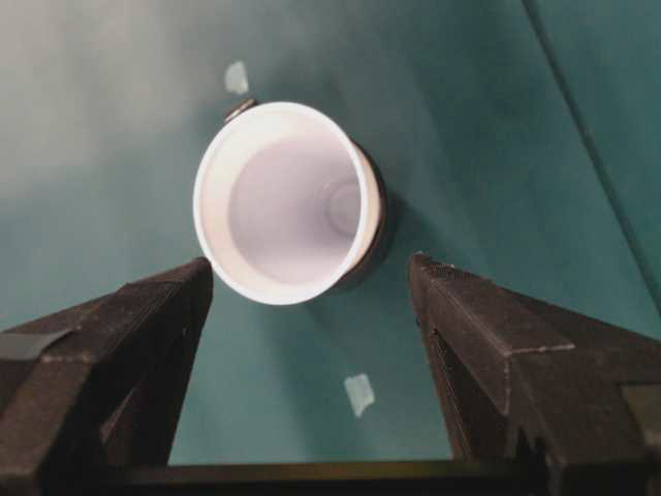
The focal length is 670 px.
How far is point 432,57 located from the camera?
350mm

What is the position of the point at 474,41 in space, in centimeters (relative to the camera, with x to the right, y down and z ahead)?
(7.7, -11.2, 34.7)

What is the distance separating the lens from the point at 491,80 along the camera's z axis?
1.128 ft

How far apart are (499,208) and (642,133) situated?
0.254 feet

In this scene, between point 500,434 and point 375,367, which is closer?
point 500,434

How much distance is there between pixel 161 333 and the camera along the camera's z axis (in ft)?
0.395

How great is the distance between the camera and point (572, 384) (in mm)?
82

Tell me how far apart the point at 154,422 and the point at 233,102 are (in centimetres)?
27.3

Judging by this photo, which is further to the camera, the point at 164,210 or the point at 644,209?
the point at 164,210

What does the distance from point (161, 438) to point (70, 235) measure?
0.935ft

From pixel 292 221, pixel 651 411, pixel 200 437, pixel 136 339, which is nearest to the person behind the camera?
pixel 651 411

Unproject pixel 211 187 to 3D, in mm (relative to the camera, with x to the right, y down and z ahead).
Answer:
(-49, -30, 287)

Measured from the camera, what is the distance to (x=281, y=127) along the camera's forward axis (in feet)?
0.919

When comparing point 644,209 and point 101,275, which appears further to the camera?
point 101,275

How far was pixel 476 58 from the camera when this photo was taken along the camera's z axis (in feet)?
1.135

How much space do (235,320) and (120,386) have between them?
0.257 metres

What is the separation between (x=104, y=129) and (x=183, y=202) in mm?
64

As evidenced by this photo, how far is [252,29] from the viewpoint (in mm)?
370

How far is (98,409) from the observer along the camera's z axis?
9.5cm

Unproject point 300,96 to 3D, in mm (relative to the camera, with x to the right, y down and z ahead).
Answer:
(-14, -87, 362)

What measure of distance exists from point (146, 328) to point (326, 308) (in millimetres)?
240

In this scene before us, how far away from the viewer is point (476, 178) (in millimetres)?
341

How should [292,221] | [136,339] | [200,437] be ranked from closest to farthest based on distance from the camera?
[136,339] < [292,221] < [200,437]
